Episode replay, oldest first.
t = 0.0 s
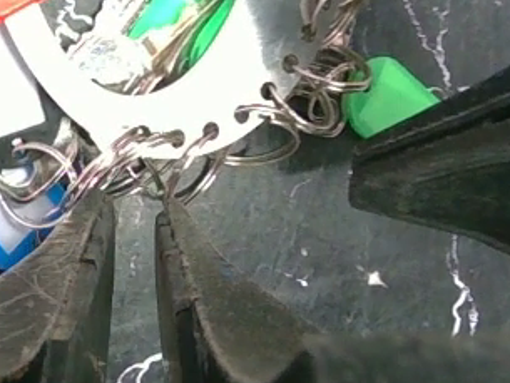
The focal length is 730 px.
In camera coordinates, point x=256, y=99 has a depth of 17cm.
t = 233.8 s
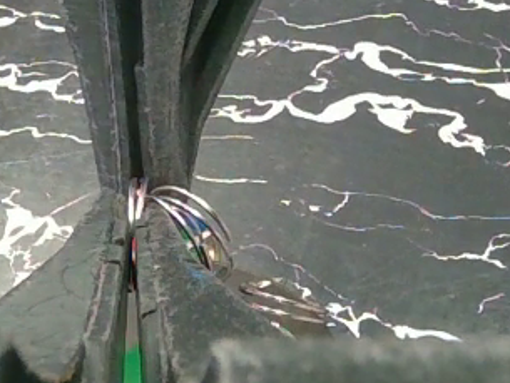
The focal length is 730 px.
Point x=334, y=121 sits 38cm from the camera.
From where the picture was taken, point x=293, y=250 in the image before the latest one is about 20cm away.
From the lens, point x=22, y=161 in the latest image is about 38cm away.
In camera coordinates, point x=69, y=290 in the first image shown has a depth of 9cm.
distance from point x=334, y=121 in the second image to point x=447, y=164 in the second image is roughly 6cm
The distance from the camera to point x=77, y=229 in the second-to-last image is 12cm.
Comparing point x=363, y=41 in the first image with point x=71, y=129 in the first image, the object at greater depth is point x=363, y=41 in the first image.
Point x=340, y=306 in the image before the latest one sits 21cm from the camera.
